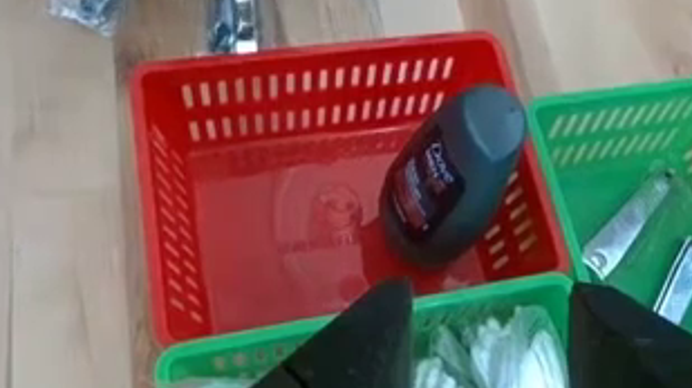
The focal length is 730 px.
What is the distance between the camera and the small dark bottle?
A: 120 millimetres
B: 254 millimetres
B
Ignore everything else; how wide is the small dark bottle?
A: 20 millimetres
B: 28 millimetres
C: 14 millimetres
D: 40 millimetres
D
